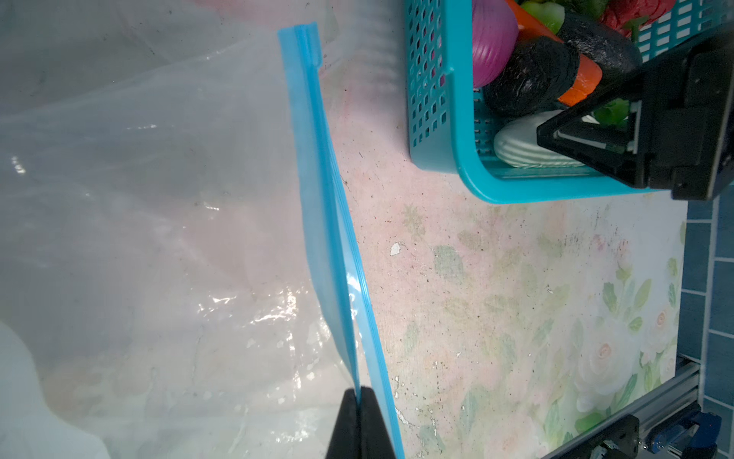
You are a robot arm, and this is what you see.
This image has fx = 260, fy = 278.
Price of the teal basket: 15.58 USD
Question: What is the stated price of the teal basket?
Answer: 15.58 USD

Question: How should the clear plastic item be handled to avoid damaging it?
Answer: Grip it gently and avoid tearing the thin film

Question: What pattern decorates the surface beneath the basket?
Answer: Faded flowers and leaves

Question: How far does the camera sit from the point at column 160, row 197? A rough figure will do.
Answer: About 18 cm.

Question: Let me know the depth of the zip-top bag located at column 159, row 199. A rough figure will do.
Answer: The depth is 18 cm.

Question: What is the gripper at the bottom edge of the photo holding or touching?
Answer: The blue edge of a clear plastic bag

